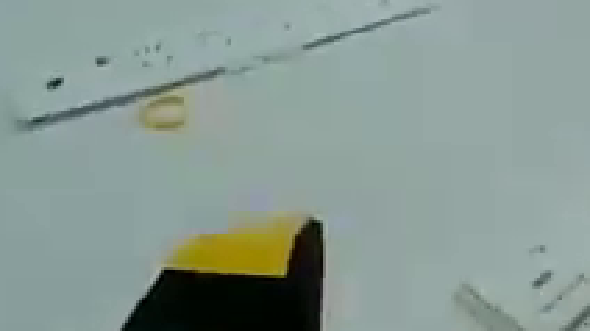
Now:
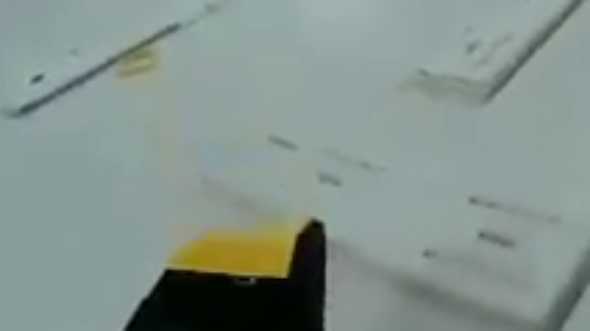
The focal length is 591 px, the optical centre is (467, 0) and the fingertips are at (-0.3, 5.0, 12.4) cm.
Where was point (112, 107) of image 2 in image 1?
[132, 152]
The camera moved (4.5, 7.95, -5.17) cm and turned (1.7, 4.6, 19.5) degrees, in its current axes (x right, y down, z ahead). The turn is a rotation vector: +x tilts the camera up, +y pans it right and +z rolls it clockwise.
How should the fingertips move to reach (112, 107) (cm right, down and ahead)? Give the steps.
Match in image 1: (132, 152)
Lens distortion: too large to triangulate
Estimated depth ≈ 27.0 cm
Right of the camera ≈ -18.9 cm
Down from the camera ≈ 5.7 cm
From the fingertips = (right, down, depth) − fingertips = (-18.9, 5.7, 27.0) − (-0.3, 5.0, 12.4) = (-18.6, 0.7, 14.6) cm
Would closing now pinch that exact spot? no
